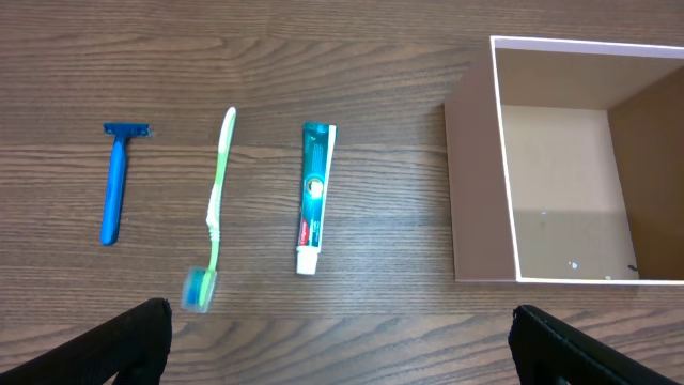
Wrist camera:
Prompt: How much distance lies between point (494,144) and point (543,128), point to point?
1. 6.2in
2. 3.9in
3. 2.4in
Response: 1.

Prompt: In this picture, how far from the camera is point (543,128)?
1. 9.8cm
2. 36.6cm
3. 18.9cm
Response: 2.

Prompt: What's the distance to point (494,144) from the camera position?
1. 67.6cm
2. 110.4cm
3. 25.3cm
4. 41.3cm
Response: 3.

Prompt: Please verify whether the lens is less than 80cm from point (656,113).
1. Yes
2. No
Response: 1.

